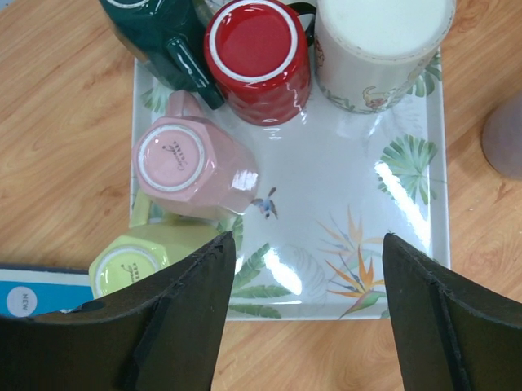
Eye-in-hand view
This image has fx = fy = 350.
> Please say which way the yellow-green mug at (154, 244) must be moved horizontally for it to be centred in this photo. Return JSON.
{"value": "right"}
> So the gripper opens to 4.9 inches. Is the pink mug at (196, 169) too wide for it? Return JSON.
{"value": false}
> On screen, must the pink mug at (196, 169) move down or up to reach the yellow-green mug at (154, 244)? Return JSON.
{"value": "down"}
